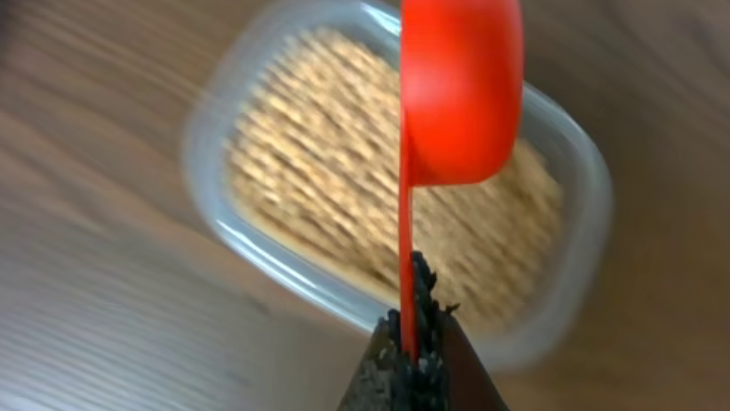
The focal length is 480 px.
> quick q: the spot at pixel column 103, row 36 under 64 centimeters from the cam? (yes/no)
Yes.
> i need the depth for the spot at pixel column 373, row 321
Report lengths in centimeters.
Around 18.5 centimeters.
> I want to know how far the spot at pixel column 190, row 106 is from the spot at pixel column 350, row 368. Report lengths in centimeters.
Around 16.1 centimeters.
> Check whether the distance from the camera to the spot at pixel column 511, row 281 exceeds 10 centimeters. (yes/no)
Yes.
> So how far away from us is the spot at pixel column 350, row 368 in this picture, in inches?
Around 9.8 inches.
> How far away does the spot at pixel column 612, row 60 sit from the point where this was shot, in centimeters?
Around 29.8 centimeters.
